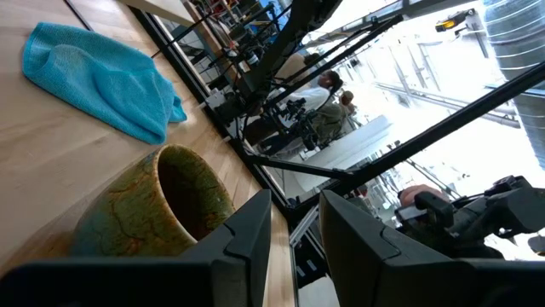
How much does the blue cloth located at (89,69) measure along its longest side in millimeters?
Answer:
272 millimeters, roughly.
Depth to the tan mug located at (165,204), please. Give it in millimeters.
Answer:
Roughly 174 millimeters from the viewpoint.
